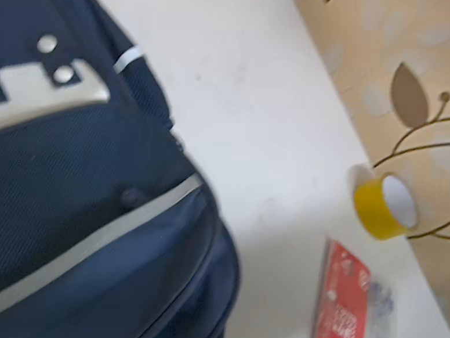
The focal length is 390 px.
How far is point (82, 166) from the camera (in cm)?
26.0
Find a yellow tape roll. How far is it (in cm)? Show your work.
Position in the image: (382, 199)
Edges: (360, 219), (411, 196)
Size in the image = sqrt((411 - 360)^2 + (219 - 196)^2) = 56 px
True size: about 9.0 cm
Depth = focal length * true size / size in the image = 390 * 9.0 / 56 = 62.7 cm
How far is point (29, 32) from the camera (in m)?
0.324
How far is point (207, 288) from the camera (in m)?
0.247
